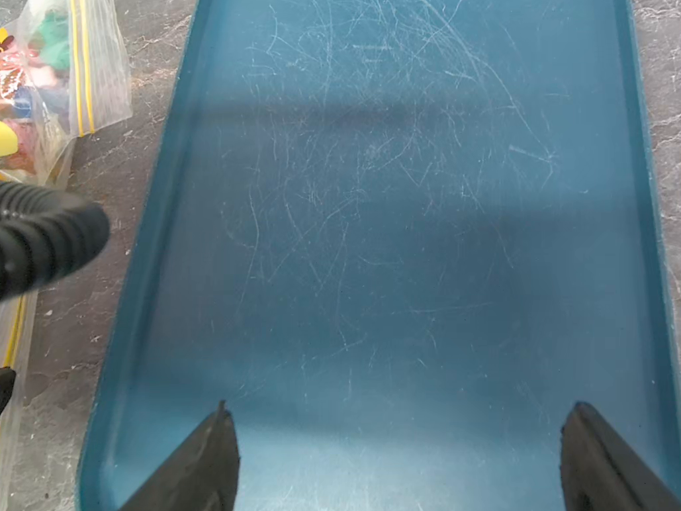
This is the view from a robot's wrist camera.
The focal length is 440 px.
In the end effector's own frame, reaching the ziploc bag near 35,87 takes a move of 8.2 inches left, 1.0 inches up and 7.4 inches forward.
The approach-axis offset between the TCP and the blue tray near 397,267 is 4.9 inches.
